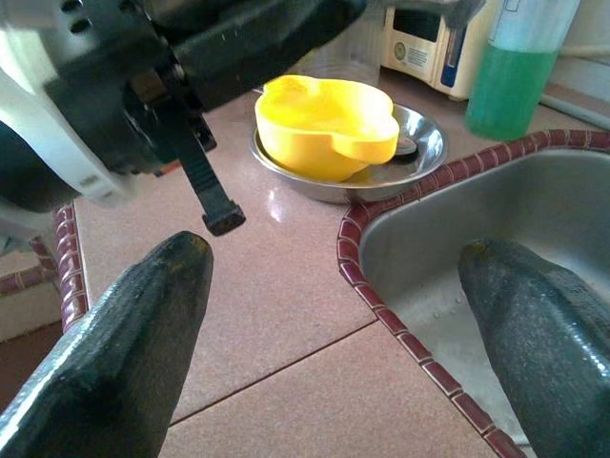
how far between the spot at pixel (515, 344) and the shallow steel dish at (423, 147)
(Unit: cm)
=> about 28.5cm
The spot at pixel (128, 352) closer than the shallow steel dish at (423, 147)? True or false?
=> true
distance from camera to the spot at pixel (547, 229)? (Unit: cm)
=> about 42.2cm
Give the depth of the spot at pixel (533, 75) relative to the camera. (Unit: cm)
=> about 33.3cm
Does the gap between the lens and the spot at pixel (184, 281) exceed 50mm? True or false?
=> true
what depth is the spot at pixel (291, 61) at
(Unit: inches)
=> about 4.7in
